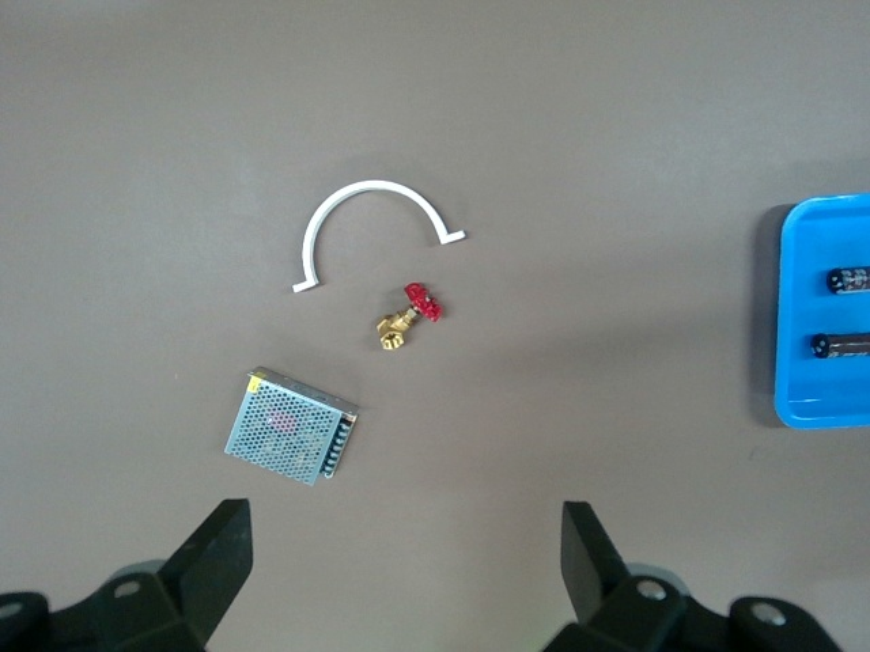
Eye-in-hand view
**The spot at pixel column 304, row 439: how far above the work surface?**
3.0 cm

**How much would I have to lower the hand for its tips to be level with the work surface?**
45.7 cm

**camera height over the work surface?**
60.9 cm

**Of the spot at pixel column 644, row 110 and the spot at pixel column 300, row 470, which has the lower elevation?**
The spot at pixel column 644, row 110

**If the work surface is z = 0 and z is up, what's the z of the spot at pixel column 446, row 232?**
1.9 cm

